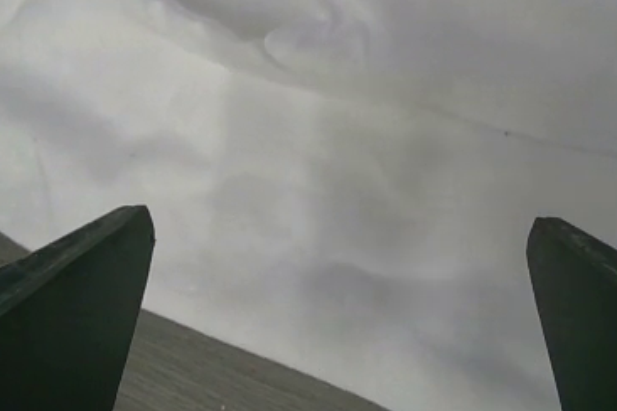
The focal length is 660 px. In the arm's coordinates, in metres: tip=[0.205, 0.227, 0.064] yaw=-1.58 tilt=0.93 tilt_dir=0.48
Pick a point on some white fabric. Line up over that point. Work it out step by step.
White fabric: pixel (354, 10)
Going straight down, the gripper lands at: (429, 204)
Error right in the image ≈ -0.026 m
Error up in the image ≈ 0.057 m
Image right, in the arm's axes = (cos(yaw), sin(yaw)) = (cos(-1.58), sin(-1.58)) = (-0.009, -1.000)
Image up, in the arm's axes = (-sin(yaw), cos(yaw)) = (1.000, -0.009)
Move = error right * image right + error up * image up = -0.026 * (-0.009, -1.000) + 0.057 * (1.000, -0.009) = (0.057, 0.025) m
Target = tip + move = (0.205, 0.227) + (0.057, 0.025) = (0.262, 0.252) m
Distance to move = sqrt(0.057^2 + 0.025^2) = 0.062 m
Already lined up (within 0.02 m)? 0.062 >= 0.02, so no
